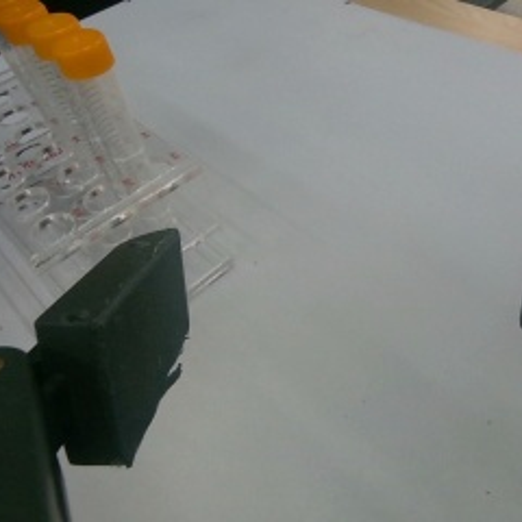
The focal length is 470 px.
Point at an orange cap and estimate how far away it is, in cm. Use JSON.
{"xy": [83, 55], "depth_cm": 17.8}
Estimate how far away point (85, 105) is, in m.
0.208
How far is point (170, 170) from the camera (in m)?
0.207
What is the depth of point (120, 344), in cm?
7.2
